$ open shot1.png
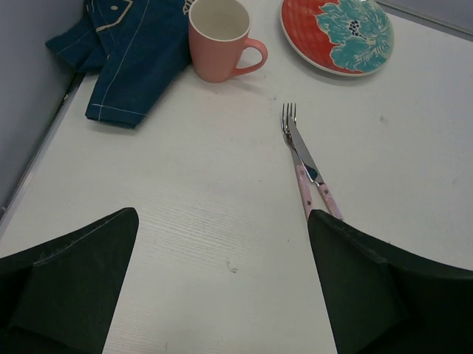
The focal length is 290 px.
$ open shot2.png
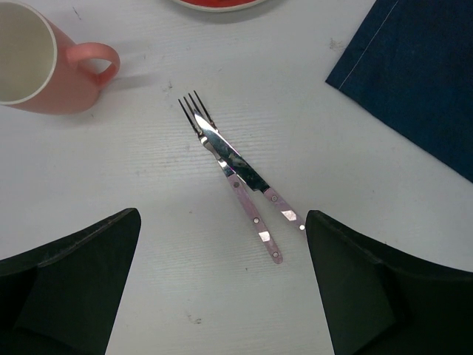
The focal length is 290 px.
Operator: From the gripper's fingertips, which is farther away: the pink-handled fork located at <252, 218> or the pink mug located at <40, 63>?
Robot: The pink mug
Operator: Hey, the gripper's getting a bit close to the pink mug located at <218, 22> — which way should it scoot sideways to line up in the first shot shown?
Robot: Left
